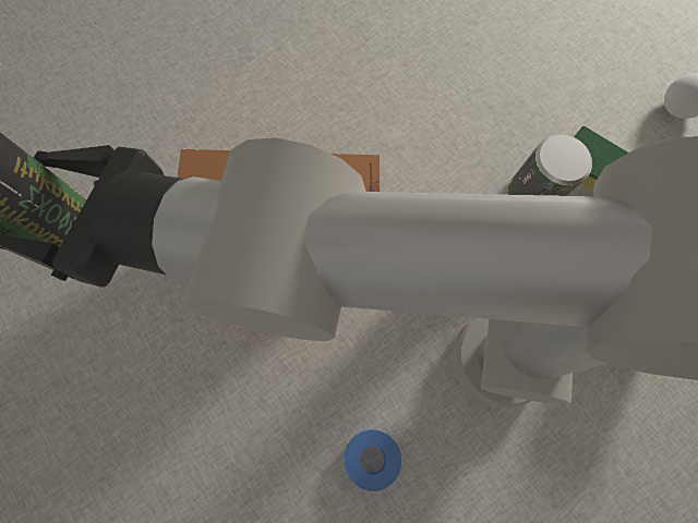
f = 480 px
(1) How far are point [663, 398] and the jar @ [34, 197] from each other?
Solution: Approx. 75.0 centimetres
(2) How far are point [37, 137] and the can @ [553, 168] from each other?
Solution: Approx. 74.0 centimetres
(3) How far are point [395, 472] and point [364, 230] from each other?
Solution: Approx. 42.6 centimetres
(4) How far are point [572, 167] and point [184, 219] from each other?
Solution: Approx. 51.1 centimetres
(5) For this image, determine the depth of the jar @ [34, 197].
Solution: Approx. 36.4 centimetres
(6) Where along the depth axis is the can @ [553, 168], counting from the camera?
Solution: Approx. 61.2 centimetres
(7) Looking from the camera, how much further away is point [663, 398] than point [364, 230]?
Solution: Approx. 37.9 centimetres
